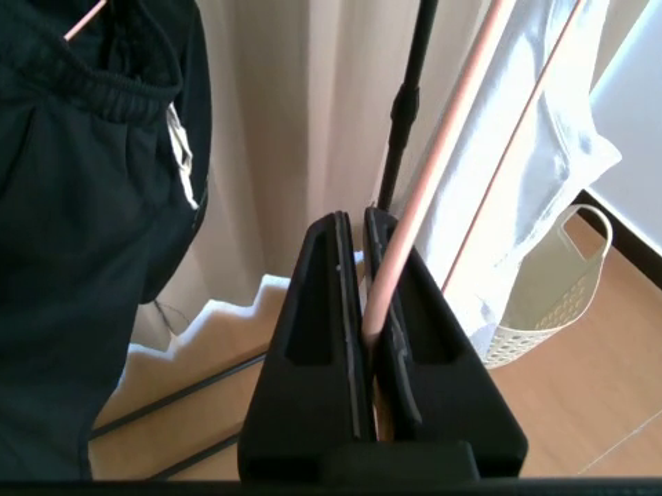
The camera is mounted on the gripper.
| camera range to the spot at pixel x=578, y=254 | 1125 millimetres |
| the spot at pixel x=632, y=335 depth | 1325 millimetres |
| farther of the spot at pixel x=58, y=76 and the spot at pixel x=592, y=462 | the spot at pixel x=592, y=462 |
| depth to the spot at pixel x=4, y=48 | 281 millimetres |
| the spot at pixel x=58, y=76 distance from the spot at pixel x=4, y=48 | 33 millimetres |
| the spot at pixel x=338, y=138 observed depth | 1050 millimetres |
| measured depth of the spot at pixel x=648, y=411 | 1186 millimetres |
